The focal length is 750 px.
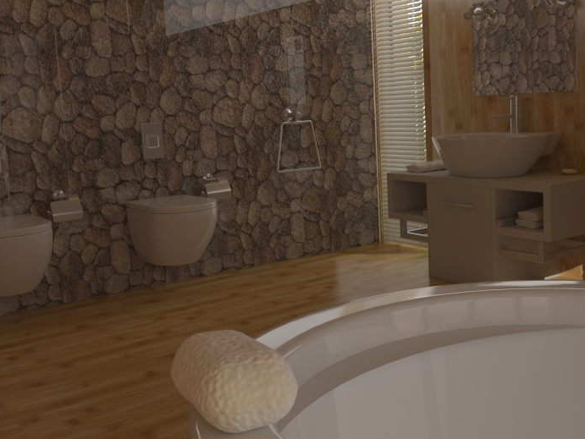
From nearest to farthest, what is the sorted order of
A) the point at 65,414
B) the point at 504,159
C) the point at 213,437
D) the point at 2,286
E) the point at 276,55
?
1. the point at 213,437
2. the point at 65,414
3. the point at 2,286
4. the point at 504,159
5. the point at 276,55

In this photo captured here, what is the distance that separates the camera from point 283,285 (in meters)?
4.18

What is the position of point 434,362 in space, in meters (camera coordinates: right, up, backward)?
(0.22, -0.22, -1.18)

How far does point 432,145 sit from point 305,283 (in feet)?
4.16

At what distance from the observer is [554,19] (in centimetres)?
384

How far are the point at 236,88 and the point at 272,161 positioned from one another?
0.51 meters

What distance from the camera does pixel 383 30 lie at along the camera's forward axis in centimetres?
495

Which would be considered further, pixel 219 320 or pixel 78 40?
pixel 78 40

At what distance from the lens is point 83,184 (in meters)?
4.03

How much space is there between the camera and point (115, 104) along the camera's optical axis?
408cm

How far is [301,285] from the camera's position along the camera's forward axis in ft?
13.6

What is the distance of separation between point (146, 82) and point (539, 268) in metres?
2.35

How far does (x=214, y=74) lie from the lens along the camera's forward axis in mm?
4391

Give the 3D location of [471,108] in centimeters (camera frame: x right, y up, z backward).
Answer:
(105, 65, -441)

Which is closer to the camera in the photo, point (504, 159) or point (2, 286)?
point (2, 286)

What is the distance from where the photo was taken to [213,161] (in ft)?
14.6

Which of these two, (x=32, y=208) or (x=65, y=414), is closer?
(x=65, y=414)

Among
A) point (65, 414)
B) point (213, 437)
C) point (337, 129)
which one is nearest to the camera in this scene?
point (213, 437)

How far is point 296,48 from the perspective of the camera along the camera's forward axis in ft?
15.4

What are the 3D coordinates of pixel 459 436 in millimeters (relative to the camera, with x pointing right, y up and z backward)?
(264, -343, -1194)

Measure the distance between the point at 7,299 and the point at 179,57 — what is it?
1.62 metres

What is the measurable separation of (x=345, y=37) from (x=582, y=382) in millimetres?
3977

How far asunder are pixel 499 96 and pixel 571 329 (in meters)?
3.24
